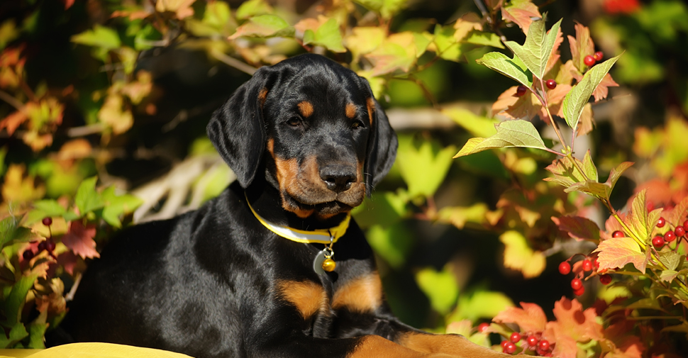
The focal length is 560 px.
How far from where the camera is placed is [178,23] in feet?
12.5

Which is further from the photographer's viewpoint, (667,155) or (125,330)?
(667,155)

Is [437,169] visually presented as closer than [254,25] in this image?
No

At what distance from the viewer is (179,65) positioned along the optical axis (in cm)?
523

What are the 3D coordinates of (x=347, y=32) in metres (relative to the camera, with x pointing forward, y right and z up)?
(3.90, 0.02, 1.03)

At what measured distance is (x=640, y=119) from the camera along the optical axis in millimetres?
4988

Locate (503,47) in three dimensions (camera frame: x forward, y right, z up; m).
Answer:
(3.18, 0.92, 0.76)

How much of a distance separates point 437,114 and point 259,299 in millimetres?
2636

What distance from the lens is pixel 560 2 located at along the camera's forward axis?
4.36 metres

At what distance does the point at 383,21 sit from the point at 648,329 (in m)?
2.30

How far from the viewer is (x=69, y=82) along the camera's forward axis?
4.57 m

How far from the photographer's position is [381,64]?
329 cm

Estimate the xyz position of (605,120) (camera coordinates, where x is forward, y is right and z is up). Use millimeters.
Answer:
(4957, 2330, 519)

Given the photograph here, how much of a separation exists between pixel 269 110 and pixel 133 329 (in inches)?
53.9

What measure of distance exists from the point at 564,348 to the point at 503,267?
10.1 feet

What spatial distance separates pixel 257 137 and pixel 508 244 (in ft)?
5.69

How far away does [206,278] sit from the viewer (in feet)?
9.43

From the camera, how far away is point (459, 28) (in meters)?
3.14

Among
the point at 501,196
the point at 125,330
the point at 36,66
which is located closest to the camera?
the point at 125,330

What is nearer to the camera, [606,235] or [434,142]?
[606,235]

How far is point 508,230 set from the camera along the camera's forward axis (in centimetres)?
357

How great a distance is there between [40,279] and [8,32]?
2595 millimetres

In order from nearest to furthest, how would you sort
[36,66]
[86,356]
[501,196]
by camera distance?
[86,356], [501,196], [36,66]
